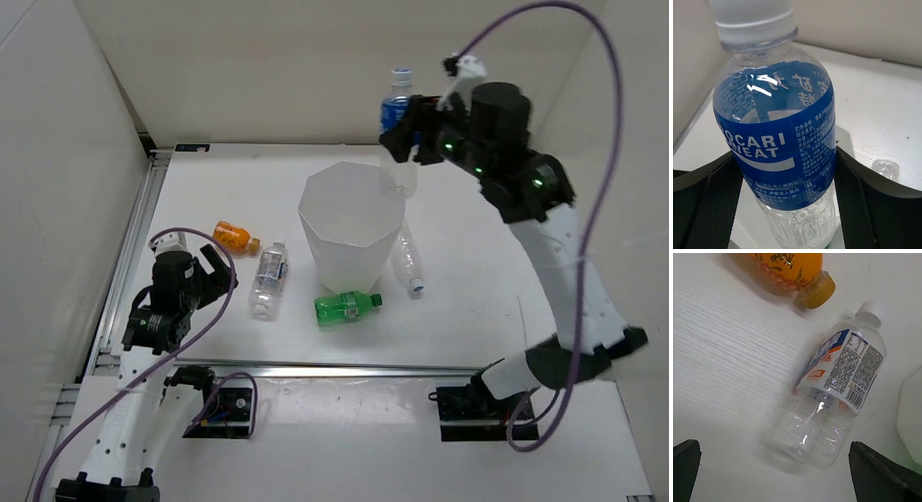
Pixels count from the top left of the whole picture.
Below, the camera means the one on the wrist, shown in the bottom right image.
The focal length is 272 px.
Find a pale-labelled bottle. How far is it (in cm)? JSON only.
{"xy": [833, 396], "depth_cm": 26.6}
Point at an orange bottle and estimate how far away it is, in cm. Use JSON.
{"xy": [788, 264], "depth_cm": 25.4}
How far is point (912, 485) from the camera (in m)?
0.084
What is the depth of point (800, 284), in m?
0.274
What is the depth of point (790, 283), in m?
0.272
